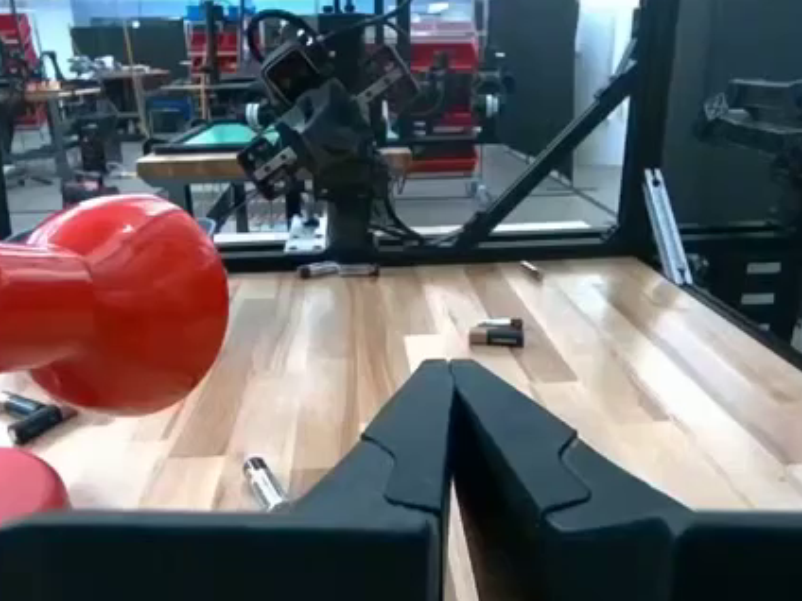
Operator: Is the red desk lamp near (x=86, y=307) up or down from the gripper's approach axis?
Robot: down
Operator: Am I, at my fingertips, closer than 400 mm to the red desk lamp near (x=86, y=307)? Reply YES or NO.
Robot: YES
